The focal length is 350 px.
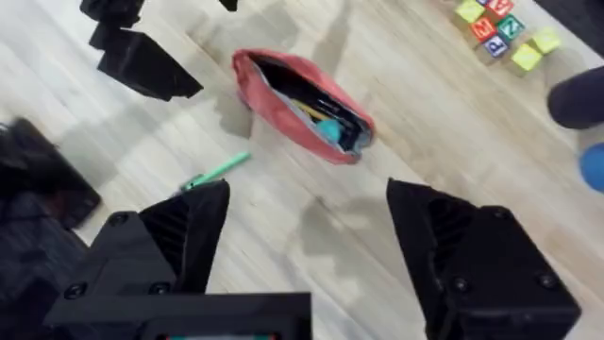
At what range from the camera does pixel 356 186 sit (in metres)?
0.530

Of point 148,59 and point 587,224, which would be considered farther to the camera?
point 587,224

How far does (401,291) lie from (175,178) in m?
0.392

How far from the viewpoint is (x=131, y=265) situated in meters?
0.117

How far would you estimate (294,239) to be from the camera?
533mm

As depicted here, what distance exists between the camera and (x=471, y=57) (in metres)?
0.528

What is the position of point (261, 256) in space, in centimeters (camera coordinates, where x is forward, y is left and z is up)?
(53.6, 6.9, -14.2)

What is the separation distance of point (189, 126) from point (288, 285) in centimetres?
29.7

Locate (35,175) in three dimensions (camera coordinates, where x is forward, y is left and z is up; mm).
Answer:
(525, 413, -15)

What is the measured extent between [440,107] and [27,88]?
0.678 metres

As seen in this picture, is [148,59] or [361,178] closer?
[148,59]

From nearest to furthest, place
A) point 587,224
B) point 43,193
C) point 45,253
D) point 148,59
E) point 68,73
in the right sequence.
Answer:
1. point 148,59
2. point 587,224
3. point 43,193
4. point 68,73
5. point 45,253

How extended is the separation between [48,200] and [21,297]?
1355mm

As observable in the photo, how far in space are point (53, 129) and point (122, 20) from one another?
0.390 metres

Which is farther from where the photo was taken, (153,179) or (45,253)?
(45,253)

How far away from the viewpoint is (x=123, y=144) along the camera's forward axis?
1.852 feet

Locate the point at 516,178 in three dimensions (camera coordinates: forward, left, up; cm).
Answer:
(51.1, -31.2, -1.9)

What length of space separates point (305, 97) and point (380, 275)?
0.289 meters

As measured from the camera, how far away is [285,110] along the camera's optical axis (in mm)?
461

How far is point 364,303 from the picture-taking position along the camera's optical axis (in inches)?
20.41

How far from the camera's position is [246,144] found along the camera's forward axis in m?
0.548

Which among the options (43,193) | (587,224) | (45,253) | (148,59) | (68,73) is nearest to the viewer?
(148,59)

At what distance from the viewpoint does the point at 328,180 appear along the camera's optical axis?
534mm
